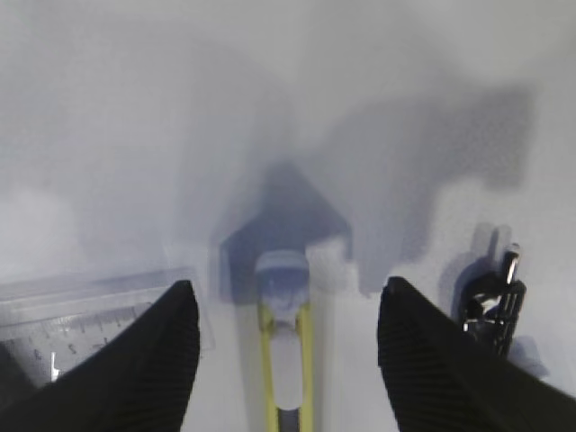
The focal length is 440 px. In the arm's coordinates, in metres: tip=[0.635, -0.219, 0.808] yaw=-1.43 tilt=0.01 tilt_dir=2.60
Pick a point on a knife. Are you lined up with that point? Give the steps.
Knife: pixel (286, 361)
Going straight down, the gripper lands at: (285, 291)
Gap right in the picture ≈ 0.000 m
Gap up in the picture ≈ -0.021 m
Picture right, in the arm's axes = (cos(yaw), sin(yaw)) = (cos(-1.43), sin(-1.43)) = (0.140, -0.990)
Picture up, in the arm's axes = (-sin(yaw), cos(yaw)) = (0.990, 0.140)
Move = gap right * picture right + gap up * picture up = 0.000 * (0.140, -0.990) + (-0.021) * (0.990, 0.140) = (-0.021, -0.003) m
Goal = tip + move = (0.635, -0.219) + (-0.021, -0.003) = (0.614, -0.222) m
Length of the move = sqrt((-0.021)^2 + (-0.003)^2) = 0.021 m
Lined up (within 0.02 m)? 0.021 >= 0.02, so no
